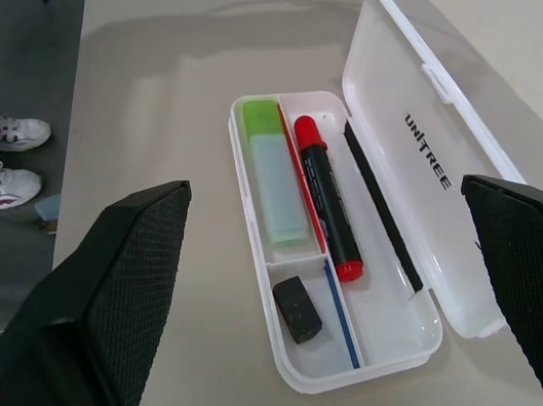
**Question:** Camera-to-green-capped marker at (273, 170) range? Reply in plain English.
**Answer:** Approximately 27.4 cm.

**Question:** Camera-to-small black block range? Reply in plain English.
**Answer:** Approximately 21.4 cm.

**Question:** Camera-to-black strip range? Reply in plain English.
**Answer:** Approximately 26.6 cm.

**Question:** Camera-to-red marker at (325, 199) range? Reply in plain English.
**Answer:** Approximately 25.6 cm.

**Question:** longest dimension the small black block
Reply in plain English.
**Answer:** My estimate is 3.3 cm.

